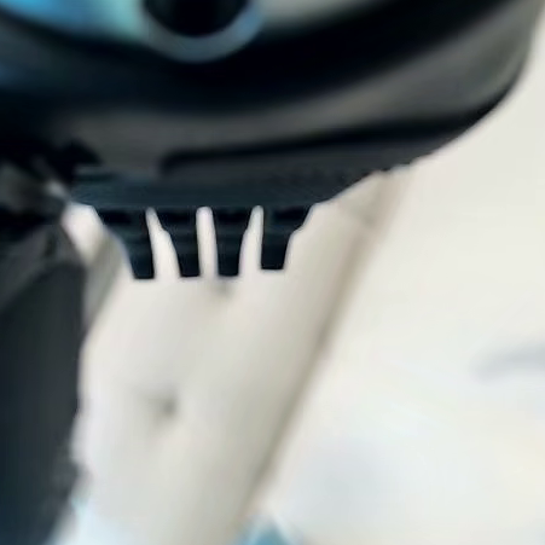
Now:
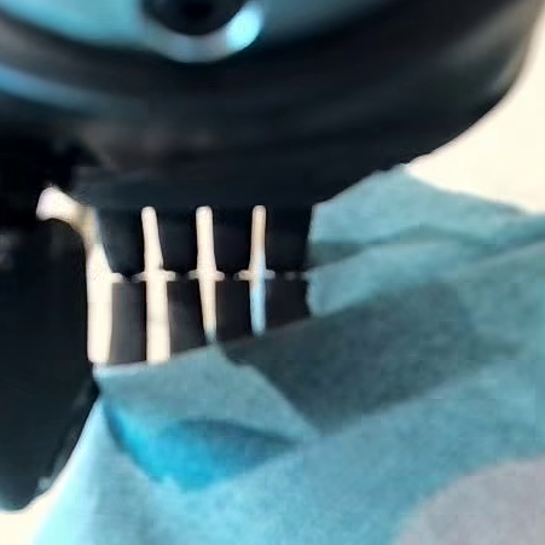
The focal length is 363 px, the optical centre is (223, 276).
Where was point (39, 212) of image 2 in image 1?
moved
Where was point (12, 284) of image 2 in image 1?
on the gripper
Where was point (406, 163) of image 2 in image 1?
on the gripper
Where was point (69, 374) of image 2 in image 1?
on the gripper
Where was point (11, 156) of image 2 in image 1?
on the gripper
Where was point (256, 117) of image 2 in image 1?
on the gripper
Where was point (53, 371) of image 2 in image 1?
on the gripper
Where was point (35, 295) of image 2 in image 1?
on the gripper
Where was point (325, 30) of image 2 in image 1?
on the gripper
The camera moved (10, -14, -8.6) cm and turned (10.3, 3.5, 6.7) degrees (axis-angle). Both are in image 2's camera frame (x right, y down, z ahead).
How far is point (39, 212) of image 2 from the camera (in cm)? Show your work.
Match in image 1: it moved, so can't triangulate
Depth ≈ 7.6 cm
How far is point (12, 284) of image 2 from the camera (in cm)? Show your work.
Match in image 1: it moves with the camera, so can't triangulate
Depth ≈ 6.9 cm
